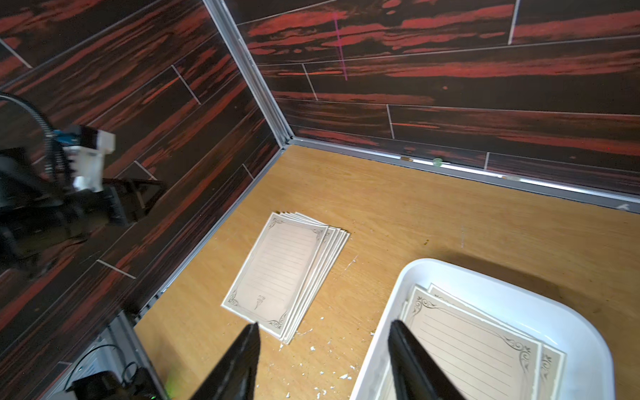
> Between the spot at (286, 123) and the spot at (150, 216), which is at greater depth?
The spot at (286, 123)
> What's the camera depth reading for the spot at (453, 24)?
39.0 centimetres
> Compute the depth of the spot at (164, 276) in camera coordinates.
74.4 centimetres
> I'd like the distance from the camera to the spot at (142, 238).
66.7 centimetres
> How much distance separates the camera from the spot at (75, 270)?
57.1 centimetres
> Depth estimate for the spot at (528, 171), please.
50.0 centimetres
